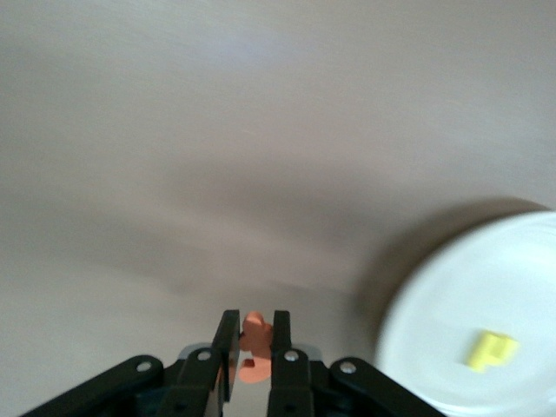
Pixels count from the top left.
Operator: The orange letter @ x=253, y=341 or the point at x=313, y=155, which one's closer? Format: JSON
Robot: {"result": "orange letter @ x=253, y=341"}
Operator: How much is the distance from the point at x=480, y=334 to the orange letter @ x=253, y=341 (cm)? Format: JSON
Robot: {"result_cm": 19.8}
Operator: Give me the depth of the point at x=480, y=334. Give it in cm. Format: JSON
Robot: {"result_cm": 24.9}
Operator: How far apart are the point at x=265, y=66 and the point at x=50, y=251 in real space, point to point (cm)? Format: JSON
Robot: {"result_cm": 17.7}
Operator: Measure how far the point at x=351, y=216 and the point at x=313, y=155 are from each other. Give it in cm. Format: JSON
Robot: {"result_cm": 4.8}
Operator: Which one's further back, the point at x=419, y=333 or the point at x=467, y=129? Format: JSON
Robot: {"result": "point at x=419, y=333"}
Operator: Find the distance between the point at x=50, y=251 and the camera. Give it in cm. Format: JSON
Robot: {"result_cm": 21.3}
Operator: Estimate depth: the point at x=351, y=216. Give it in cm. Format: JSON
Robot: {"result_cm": 21.9}
